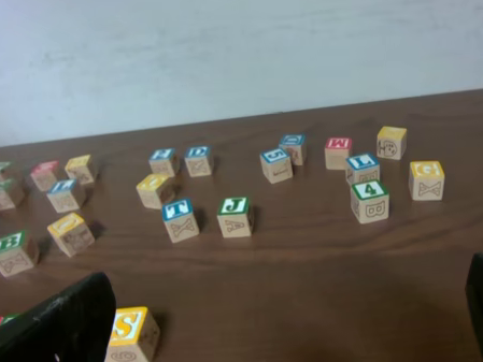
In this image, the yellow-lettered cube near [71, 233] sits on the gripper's left.
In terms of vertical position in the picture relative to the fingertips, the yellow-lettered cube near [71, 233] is further up.
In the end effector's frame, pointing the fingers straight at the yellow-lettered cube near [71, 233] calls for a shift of 9 inches to the left and 6 inches down.
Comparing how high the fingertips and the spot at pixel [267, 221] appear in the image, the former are lower.
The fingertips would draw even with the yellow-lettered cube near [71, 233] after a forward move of 9 inches.
